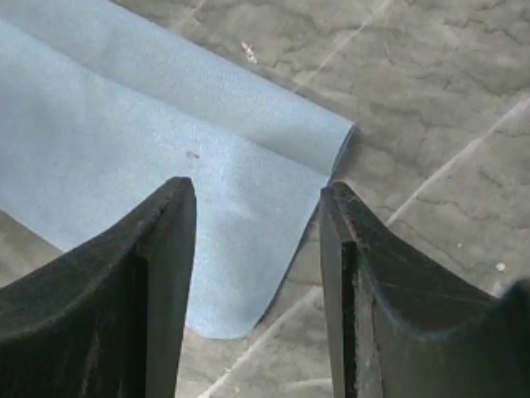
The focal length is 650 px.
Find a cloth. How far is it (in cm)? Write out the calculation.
Position in the image: (71, 121)
Opposite edges: (39, 234), (145, 20)
Span in pixels = sqrt((145 - 39)^2 + (234 - 20)^2) = 239 px
Physical span: about 6.8 cm
Distance = focal length * physical span / span in pixels = 650 * 6.8 / 239 = 18.5 cm
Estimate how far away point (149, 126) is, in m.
0.174
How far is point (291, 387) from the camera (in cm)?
16.5
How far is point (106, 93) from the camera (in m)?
0.177
